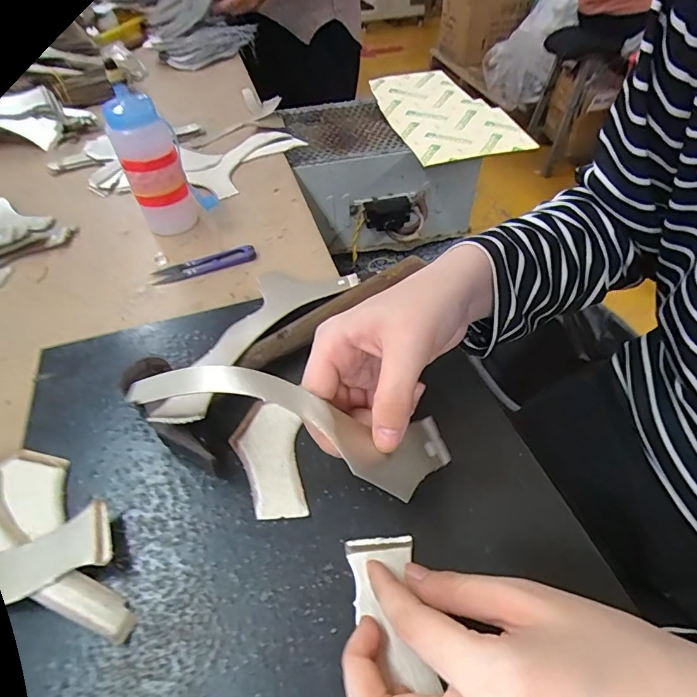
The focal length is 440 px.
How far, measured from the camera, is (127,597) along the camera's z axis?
0.219 m

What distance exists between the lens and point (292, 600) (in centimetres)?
21.7

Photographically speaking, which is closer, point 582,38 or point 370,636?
point 370,636

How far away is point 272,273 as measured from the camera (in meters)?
0.399

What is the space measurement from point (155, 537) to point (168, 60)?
0.966m

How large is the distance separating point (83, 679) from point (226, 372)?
152 millimetres

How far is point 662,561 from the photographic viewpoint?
0.326 meters

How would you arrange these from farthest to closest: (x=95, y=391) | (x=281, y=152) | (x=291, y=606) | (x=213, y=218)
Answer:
(x=281, y=152), (x=213, y=218), (x=95, y=391), (x=291, y=606)

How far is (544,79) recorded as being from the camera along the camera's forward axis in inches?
80.31

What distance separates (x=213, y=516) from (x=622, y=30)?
198.4 cm

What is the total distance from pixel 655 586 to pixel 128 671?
34.8 cm

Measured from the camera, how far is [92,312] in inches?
15.58

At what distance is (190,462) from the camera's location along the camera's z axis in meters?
0.268

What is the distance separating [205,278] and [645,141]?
1.197ft

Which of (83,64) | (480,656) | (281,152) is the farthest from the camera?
(83,64)

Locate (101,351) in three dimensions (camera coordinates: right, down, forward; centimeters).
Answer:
(-18.5, 0.2, 32.7)

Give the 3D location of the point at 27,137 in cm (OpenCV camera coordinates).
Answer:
(-47.2, -31.1, 64.1)

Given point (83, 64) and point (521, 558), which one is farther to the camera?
point (83, 64)

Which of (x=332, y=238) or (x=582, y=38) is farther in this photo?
(x=582, y=38)

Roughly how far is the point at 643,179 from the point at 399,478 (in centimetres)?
26.5

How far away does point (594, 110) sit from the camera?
167.7 centimetres

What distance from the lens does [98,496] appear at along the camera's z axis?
10.10 inches

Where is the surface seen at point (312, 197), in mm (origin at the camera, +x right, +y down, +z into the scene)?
(-53, -220, 635)
